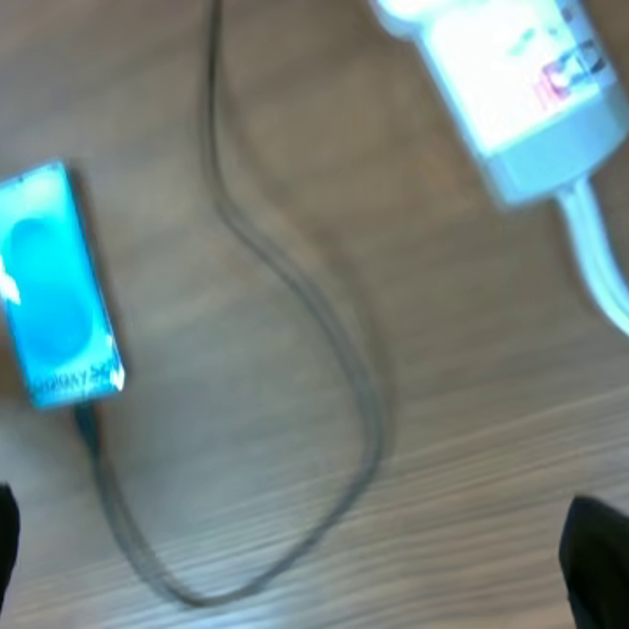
| the phone side relative to gripper (left/right) | left |
| the phone range from camera (cm) | 35.6 |
